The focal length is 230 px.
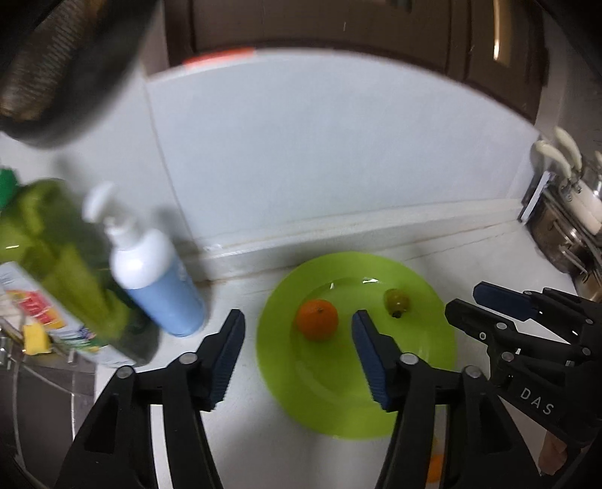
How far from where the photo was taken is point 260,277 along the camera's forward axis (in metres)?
0.30

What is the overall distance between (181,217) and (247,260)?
0.318 feet

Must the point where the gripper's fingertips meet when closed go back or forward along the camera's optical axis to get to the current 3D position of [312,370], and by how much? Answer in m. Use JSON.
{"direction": "forward", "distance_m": 0.079}

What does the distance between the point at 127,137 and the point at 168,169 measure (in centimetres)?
5.5

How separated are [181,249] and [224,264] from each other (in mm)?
57

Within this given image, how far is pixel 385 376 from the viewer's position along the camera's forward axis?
6.7 cm

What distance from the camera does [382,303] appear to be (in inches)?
10.23

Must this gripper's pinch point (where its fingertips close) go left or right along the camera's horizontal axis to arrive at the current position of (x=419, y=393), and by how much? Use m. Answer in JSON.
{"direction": "right", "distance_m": 0.038}

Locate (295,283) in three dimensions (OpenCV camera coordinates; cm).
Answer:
(-0.2, 3.3, 26.6)

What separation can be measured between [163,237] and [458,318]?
229mm

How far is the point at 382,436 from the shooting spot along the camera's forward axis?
0.529ft

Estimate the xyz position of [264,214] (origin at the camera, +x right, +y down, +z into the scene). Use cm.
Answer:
(-3.7, -4.6, 25.4)

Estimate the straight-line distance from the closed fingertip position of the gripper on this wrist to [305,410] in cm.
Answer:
11.3

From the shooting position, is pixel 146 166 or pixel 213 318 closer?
pixel 146 166

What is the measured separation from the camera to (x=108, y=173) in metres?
0.16

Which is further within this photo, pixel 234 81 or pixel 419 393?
pixel 234 81

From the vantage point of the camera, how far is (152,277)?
6.02 inches

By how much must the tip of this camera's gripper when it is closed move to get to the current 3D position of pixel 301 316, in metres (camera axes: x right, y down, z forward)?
(0.004, 0.026, 0.091)

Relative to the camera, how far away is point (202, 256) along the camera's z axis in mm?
262

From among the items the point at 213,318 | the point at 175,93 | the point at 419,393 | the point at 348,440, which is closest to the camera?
the point at 419,393

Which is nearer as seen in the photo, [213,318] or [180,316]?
[180,316]

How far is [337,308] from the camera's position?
0.26 meters

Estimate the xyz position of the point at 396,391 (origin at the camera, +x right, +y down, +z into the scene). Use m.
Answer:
(0.033, 0.045, 0.062)

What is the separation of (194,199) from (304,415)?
23.3cm

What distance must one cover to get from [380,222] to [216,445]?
328mm

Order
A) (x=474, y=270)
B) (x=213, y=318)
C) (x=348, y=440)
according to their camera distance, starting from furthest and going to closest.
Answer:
(x=474, y=270) > (x=213, y=318) > (x=348, y=440)

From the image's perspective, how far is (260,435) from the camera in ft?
0.55
